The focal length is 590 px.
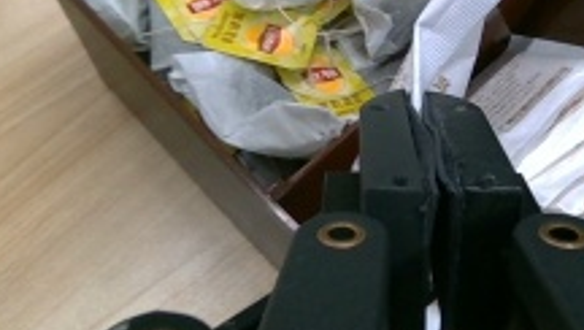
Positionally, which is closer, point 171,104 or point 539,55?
point 171,104

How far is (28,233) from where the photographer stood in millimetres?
199

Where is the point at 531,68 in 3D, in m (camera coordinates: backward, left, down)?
(-0.193, -0.083, -0.033)

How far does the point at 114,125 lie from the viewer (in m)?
0.213

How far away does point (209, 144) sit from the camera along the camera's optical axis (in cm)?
14.3

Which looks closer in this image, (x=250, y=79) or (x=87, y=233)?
(x=250, y=79)

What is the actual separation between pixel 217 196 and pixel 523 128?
95 mm

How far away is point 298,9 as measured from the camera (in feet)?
0.617

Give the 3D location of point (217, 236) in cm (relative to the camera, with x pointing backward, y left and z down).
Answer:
(-19.7, 2.3, 2.3)

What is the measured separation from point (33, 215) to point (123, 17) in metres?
0.072

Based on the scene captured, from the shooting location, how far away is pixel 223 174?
153 mm

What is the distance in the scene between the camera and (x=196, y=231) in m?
0.198

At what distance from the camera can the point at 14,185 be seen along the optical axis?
205 millimetres

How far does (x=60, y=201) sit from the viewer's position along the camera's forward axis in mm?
202

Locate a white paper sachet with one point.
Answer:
(463,12)

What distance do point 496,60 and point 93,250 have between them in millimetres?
152

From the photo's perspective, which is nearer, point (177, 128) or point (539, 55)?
point (177, 128)

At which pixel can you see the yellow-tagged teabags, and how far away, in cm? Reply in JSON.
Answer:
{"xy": [266, 31], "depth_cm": 18.3}
